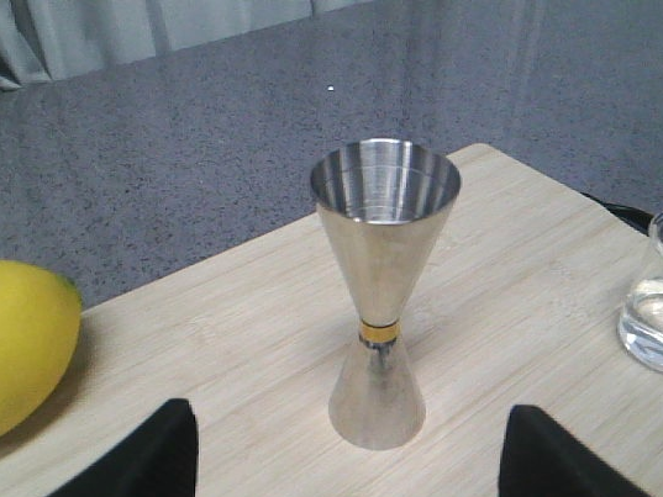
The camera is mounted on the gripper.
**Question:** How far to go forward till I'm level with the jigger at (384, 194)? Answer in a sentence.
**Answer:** I'd say 3.9 inches.

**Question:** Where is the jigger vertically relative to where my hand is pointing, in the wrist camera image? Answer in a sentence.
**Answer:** Nudge it 1.0 inches up.

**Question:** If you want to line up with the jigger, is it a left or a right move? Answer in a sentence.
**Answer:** That's right.

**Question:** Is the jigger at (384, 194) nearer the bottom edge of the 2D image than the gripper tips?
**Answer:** No.

